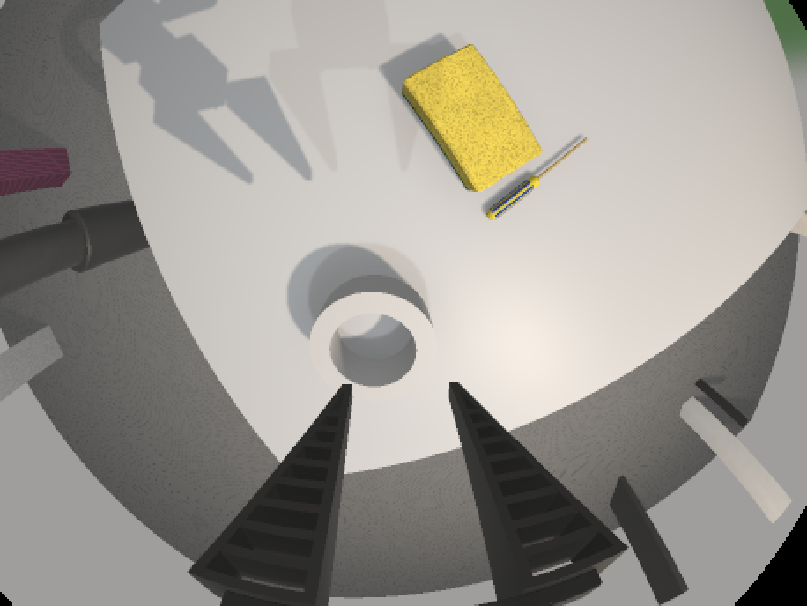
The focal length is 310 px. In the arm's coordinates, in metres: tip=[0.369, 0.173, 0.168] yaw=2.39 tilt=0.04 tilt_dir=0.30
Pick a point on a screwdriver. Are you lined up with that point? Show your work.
Screwdriver: pixel (522, 189)
Going straight down, the gripper lands at: (396, 305)
Error right in the picture: about 0.117 m
Error up in the picture: about 0.097 m
Picture right, in the arm's axes = (cos(yaw), sin(yaw)) = (cos(2.39), sin(2.39)) = (-0.731, 0.683)
Picture up, in the arm's axes = (-sin(yaw), cos(yaw)) = (-0.683, -0.731)
Move = error right * picture right + error up * picture up = 0.117 * (-0.731, 0.683) + 0.097 * (-0.683, -0.731) = (-0.152, 0.009) m
Goal = tip + move = (0.369, 0.173) + (-0.152, 0.009) = (0.217, 0.182) m
Distance to move = sqrt((-0.152)^2 + 0.009^2) = 0.152 m
Lined up (within 0.02 m)? 0.152 >= 0.02, so no
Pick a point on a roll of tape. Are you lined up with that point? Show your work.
Roll of tape: pixel (365, 370)
Going straight down, the gripper lands at: (396, 305)
Error right in the picture: about -0.028 m
Error up in the picture: about -0.082 m
Picture right, in the arm's axes = (cos(yaw), sin(yaw)) = (cos(2.39), sin(2.39)) = (-0.731, 0.683)
Picture up, in the arm's axes = (-sin(yaw), cos(yaw)) = (-0.683, -0.731)
Move = error right * picture right + error up * picture up = -0.028 * (-0.731, 0.683) + (-0.082) * (-0.683, -0.731) = (0.076, 0.041) m
Goal = tip + move = (0.369, 0.173) + (0.076, 0.041) = (0.445, 0.214) m
Distance to move = sqrt(0.076^2 + 0.041^2) = 0.086 m
Lined up (within 0.02 m)? 0.086 >= 0.02, so no
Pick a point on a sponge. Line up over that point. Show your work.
Sponge: pixel (471, 118)
Going straight down, the gripper lands at: (396, 305)
Error right in the picture: about 0.060 m
Error up in the picture: about 0.153 m
Picture right, in the arm's axes = (cos(yaw), sin(yaw)) = (cos(2.39), sin(2.39)) = (-0.731, 0.683)
Picture up, in the arm's axes = (-sin(yaw), cos(yaw)) = (-0.683, -0.731)
Move = error right * picture right + error up * picture up = 0.060 * (-0.731, 0.683) + 0.153 * (-0.683, -0.731) = (-0.148, -0.071) m
Goal = tip + move = (0.369, 0.173) + (-0.148, -0.071) = (0.221, 0.102) m
Distance to move = sqrt((-0.148)^2 + (-0.071)^2) = 0.164 m
Lined up already (within 0.02 m)? 0.164 >= 0.02, so no
